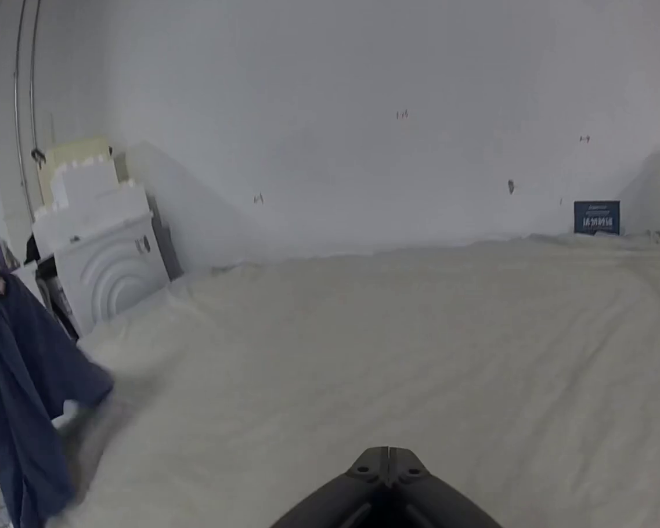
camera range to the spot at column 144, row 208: 152.1 cm.
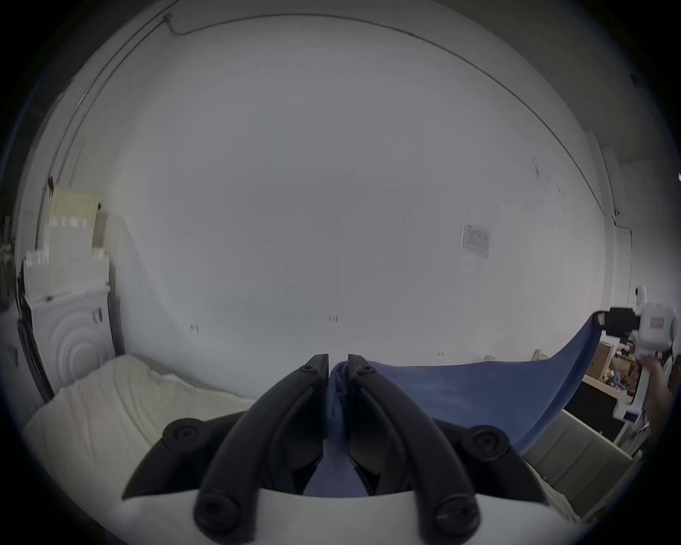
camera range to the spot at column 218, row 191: 72.5 cm.
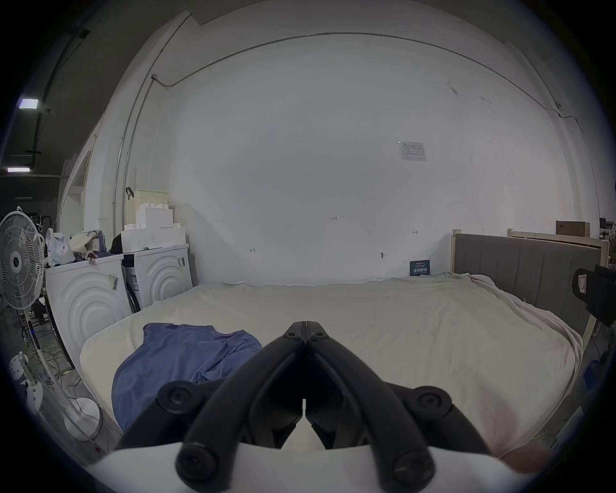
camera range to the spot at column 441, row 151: 109.9 cm.
